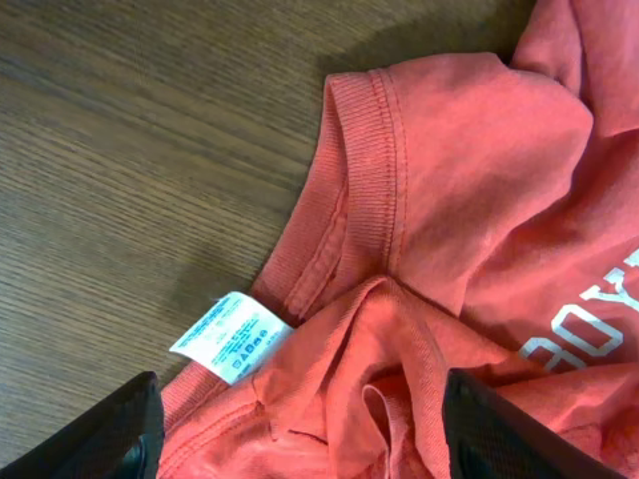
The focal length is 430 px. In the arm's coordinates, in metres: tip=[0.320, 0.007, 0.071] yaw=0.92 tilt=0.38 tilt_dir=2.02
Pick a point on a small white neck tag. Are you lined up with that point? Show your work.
Small white neck tag: pixel (238, 333)
Spot straight below the gripper: (268, 299)
Error right in the image ≈ -0.012 m
Error up in the image ≈ -0.012 m
Image right, in the arm's axes = (cos(yaw), sin(yaw)) = (cos(0.92), sin(0.92)) = (0.606, 0.796)
Image up, in the arm's axes = (-sin(yaw), cos(yaw)) = (-0.796, 0.606)
Move = error right * image right + error up * image up = -0.012 * (0.606, 0.796) + (-0.012) * (-0.796, 0.606) = (0.002, -0.017) m
Target = tip + move = (0.320, 0.007) + (0.002, -0.017) = (0.322, -0.010) m
Distance to move = sqrt(0.002^2 + (-0.017)^2) = 0.017 m
Lined up (within 0.02 m)? 0.017 < 0.02, so yes
